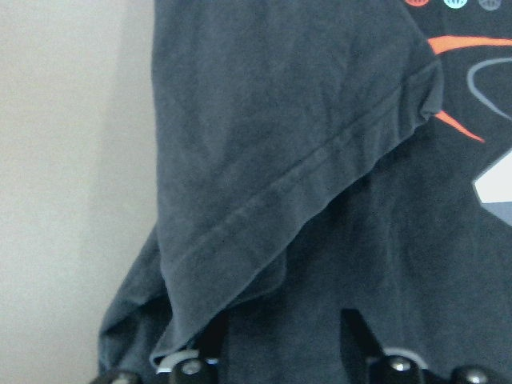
In the camera picture, the vertical way to aim at the fabric at 312,202 is up.
Judging by eye, the fabric at 312,202 is 6.6 inches from the camera.
The fabric at 312,202 lies to the gripper's right.
